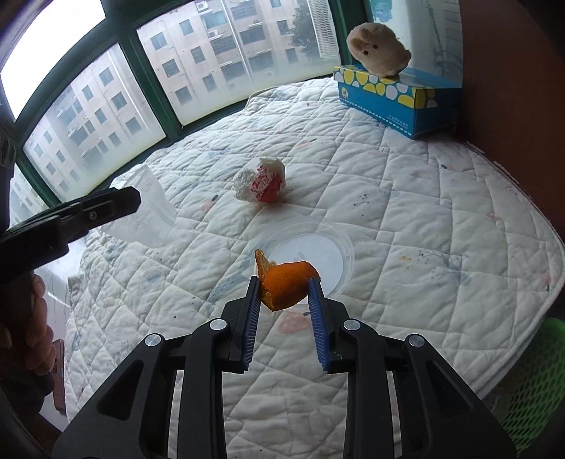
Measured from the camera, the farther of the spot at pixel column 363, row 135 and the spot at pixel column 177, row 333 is the spot at pixel column 363, row 135.
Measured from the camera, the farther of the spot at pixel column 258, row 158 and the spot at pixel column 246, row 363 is the spot at pixel column 258, row 158.
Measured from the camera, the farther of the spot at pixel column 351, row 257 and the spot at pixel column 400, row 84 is the spot at pixel column 400, row 84.
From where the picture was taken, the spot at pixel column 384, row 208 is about 21.8 centimeters away.
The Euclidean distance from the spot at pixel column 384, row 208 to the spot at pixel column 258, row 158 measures 22.2 centimeters.
